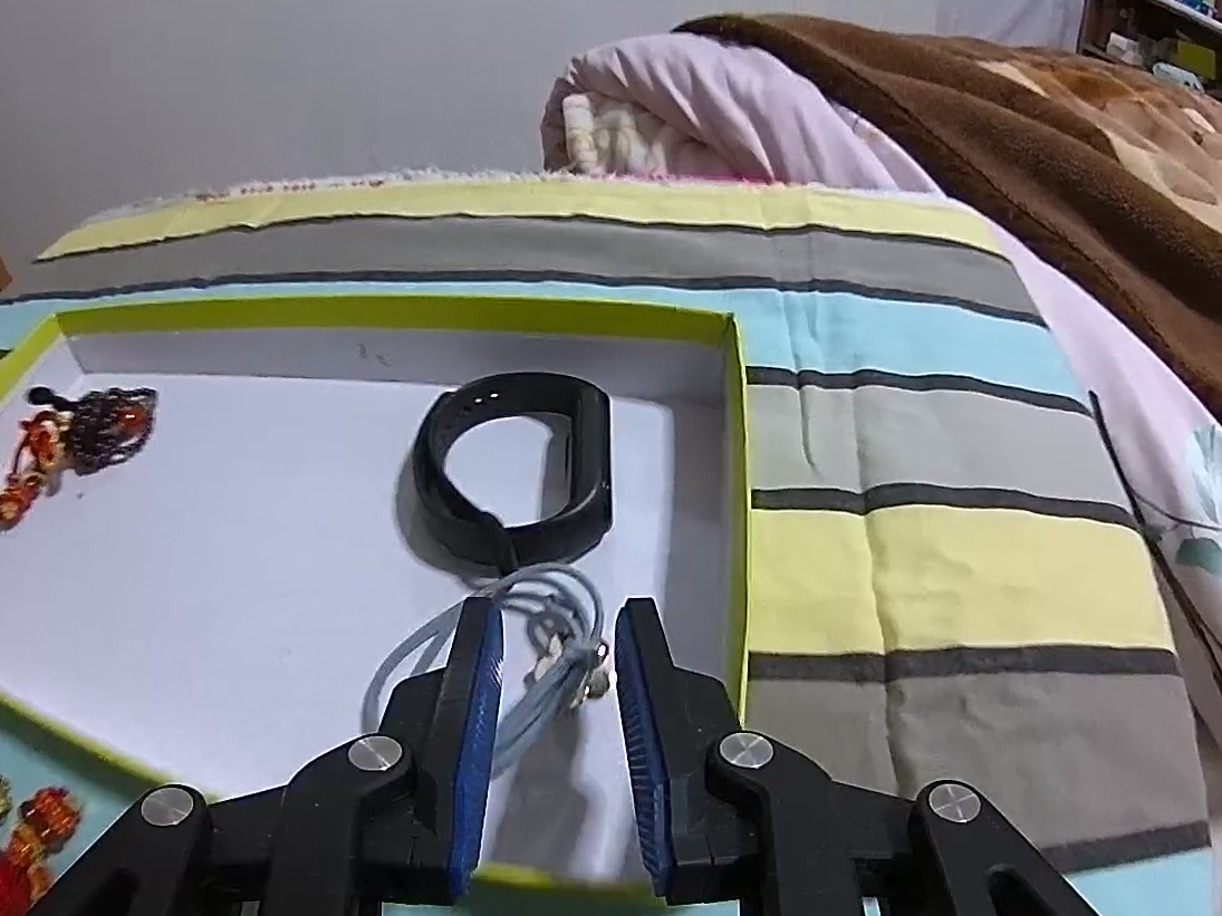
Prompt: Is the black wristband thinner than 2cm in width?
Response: Nope.

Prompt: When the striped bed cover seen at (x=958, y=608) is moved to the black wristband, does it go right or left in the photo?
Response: left

